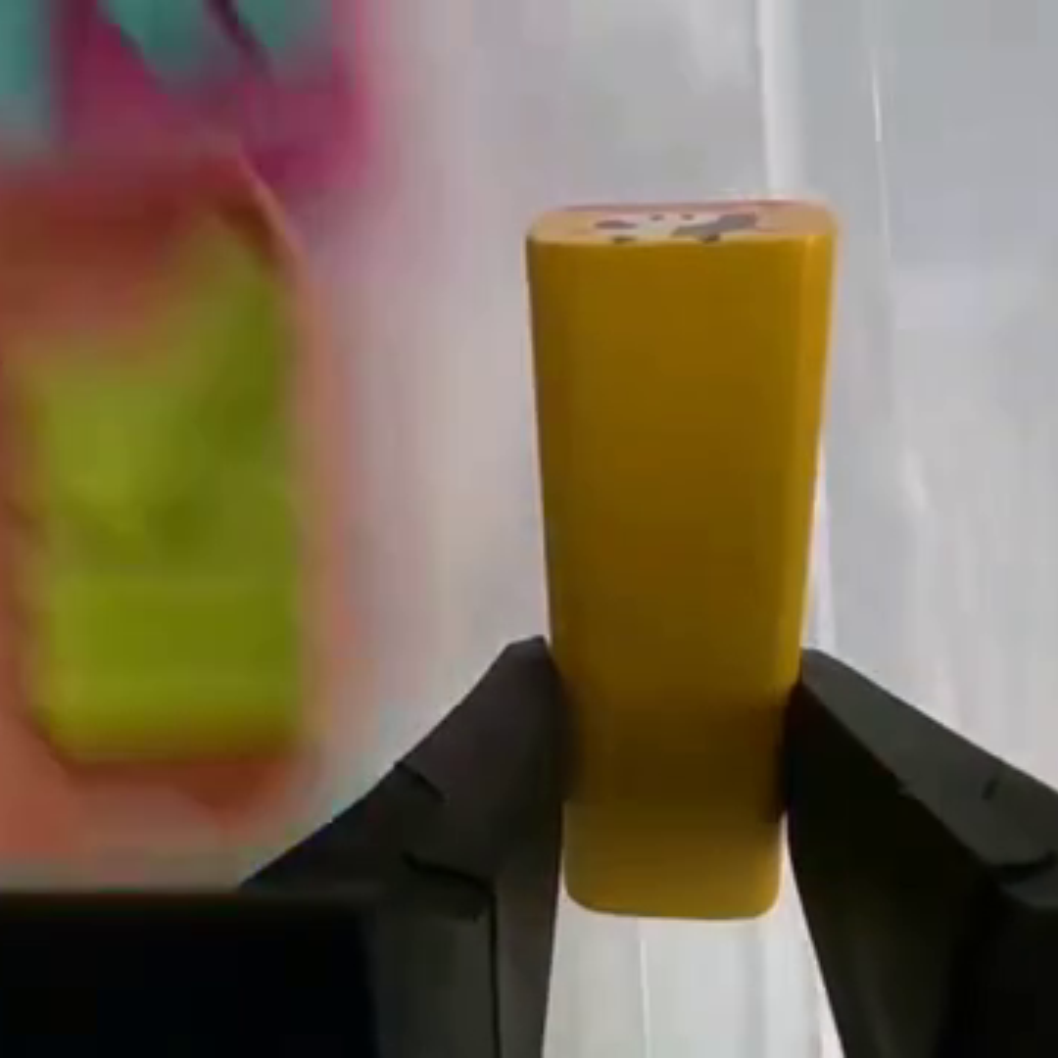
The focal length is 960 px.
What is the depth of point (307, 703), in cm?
24.9
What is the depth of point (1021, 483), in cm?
25.5
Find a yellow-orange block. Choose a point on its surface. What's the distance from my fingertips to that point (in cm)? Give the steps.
Where the fingertips would meet: pixel (660, 692), depth ≈ 10.9 cm
Yellow-orange block: pixel (677, 545), depth ≈ 8.5 cm
Ahead = object depth - fingertip depth = 8.5 - 10.9 = -2.4 cm
Right of the fingertips ≈ -0.1 cm
Down from the fingertips ≈ -1.7 cm
Straight-line distance = sqrt(ahead^2 + right^2 + down^2) = sqrt((-2.4)^2 + (-0.1)^2 + (-1.7)^2) = 2.9 cm
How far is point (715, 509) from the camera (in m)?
0.083
